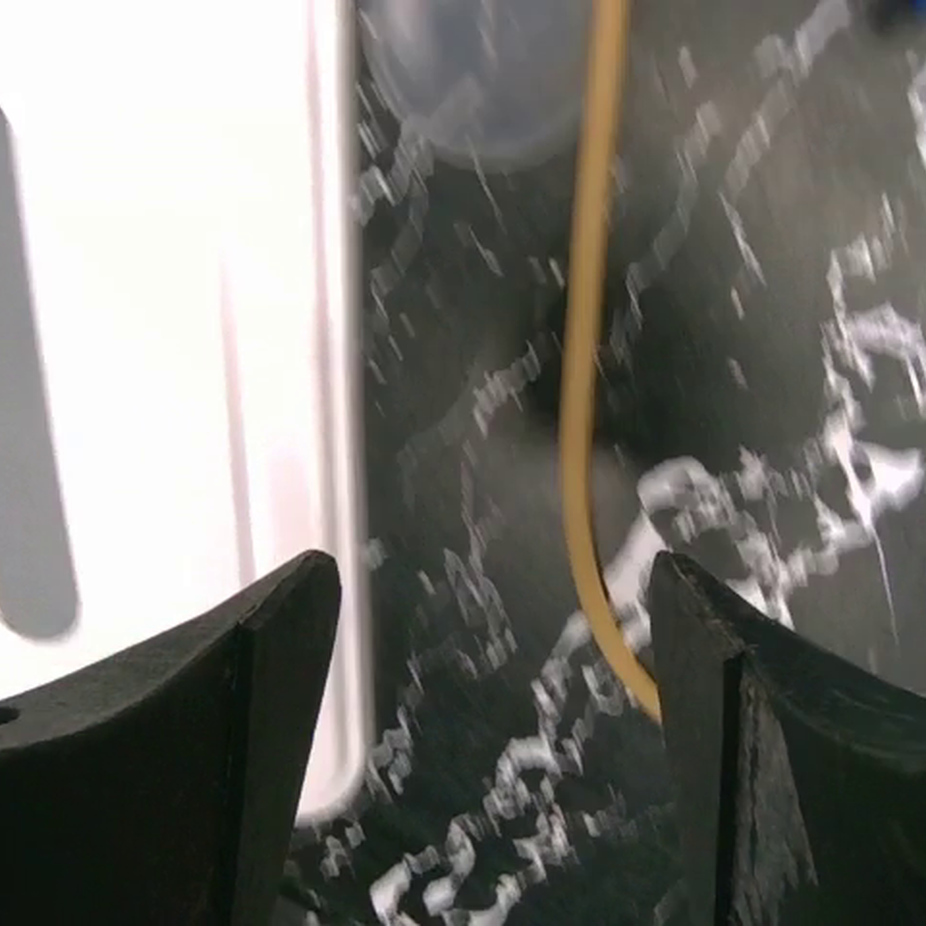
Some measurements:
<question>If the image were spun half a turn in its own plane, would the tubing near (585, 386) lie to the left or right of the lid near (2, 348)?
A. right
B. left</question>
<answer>B</answer>
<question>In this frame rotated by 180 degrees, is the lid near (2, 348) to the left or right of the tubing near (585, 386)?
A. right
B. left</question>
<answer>A</answer>
